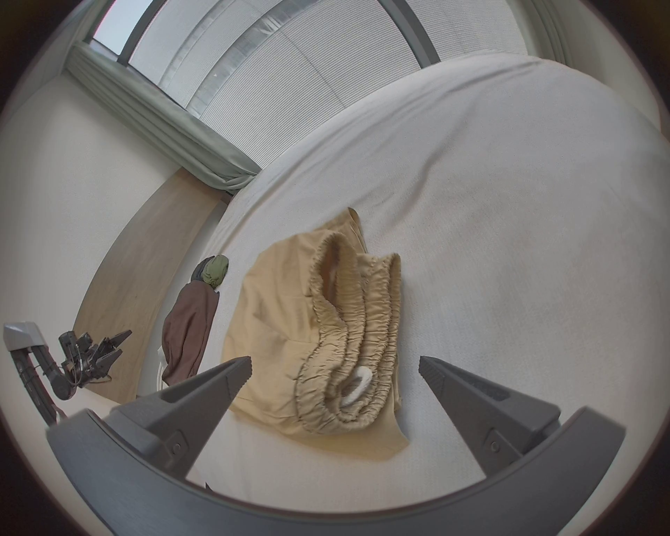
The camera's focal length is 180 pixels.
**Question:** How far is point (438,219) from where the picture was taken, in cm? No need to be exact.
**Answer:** The depth is 16 centimetres.

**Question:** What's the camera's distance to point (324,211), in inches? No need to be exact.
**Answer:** 12 inches.

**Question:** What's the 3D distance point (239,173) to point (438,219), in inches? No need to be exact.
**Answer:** That's roughly 54 inches.

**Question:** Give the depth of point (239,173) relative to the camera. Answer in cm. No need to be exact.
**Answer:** Around 111 centimetres.

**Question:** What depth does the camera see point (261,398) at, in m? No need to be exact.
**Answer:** Roughly 0.11 metres from the viewpoint.

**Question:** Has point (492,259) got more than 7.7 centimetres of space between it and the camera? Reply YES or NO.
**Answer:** YES

